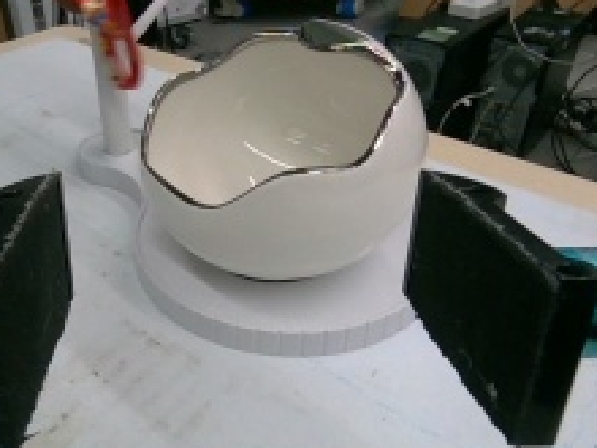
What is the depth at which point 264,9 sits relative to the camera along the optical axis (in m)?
2.993

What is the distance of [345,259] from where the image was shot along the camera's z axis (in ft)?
0.889

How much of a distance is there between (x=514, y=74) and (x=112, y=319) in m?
1.582

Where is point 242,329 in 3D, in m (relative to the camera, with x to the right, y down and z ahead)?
(-0.026, 0.048, 0.267)

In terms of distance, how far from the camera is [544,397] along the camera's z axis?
0.267ft

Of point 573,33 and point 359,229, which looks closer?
point 359,229

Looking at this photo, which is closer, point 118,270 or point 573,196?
point 118,270

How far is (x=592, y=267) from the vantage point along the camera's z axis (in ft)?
0.260

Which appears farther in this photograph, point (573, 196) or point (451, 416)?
point (573, 196)

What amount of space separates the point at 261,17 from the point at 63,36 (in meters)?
2.424

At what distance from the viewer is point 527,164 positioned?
46.4 centimetres

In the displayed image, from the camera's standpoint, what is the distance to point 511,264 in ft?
0.277

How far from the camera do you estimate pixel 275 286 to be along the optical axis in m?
0.289

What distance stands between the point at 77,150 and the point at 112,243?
0.333 feet

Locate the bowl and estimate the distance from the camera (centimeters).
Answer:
(280, 147), 32.7 centimeters

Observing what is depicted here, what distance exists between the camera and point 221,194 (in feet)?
1.025

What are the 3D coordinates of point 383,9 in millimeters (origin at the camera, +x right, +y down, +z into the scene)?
(404, -1060, 3081)

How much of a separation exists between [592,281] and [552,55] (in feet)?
5.631
